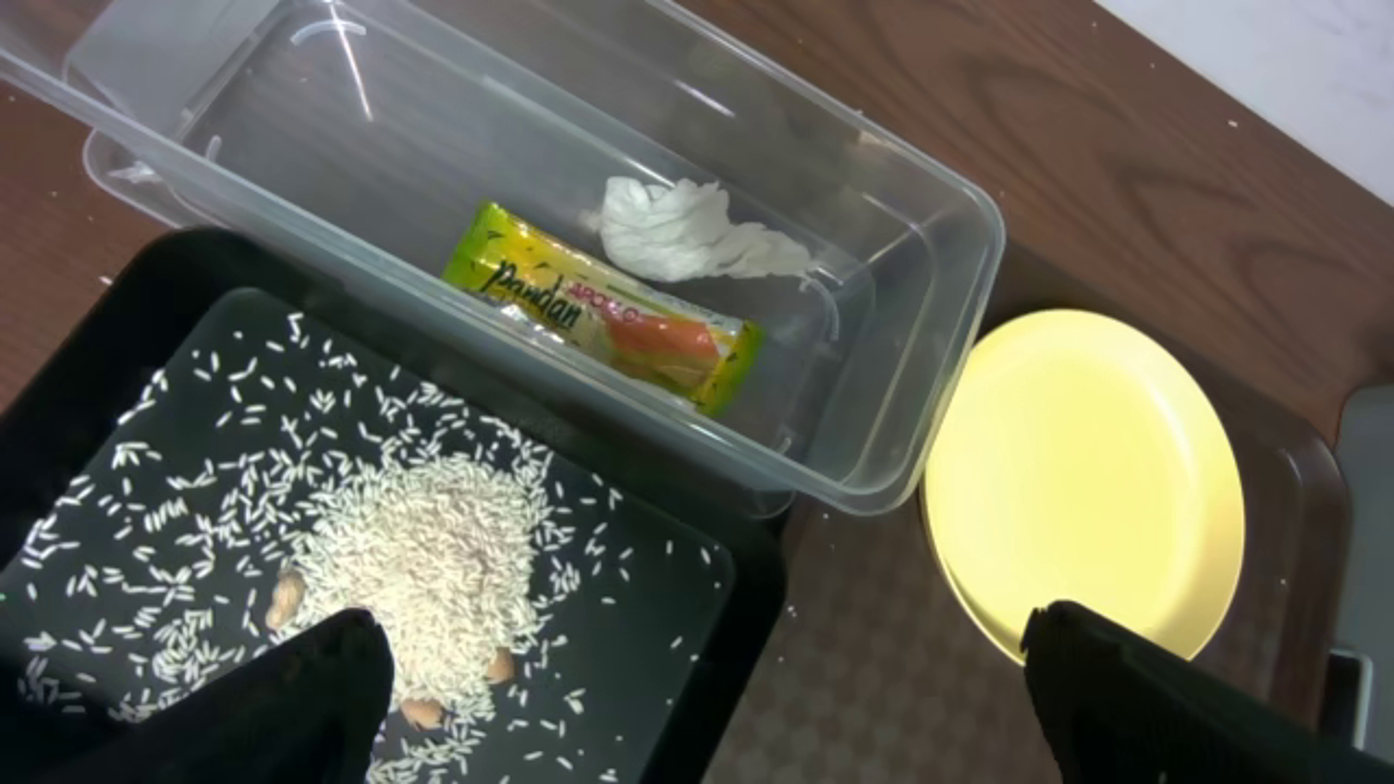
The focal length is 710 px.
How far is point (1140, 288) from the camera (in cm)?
40.5
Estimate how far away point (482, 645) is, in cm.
28.5
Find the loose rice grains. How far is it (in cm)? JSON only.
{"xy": [414, 554], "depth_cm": 28.5}
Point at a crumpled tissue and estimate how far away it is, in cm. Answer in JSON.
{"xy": [687, 229], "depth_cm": 30.0}
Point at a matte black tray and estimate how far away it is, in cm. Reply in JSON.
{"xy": [719, 632], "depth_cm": 30.8}
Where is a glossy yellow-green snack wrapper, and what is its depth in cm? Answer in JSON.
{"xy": [604, 310], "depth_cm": 30.9}
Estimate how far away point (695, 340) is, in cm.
31.1
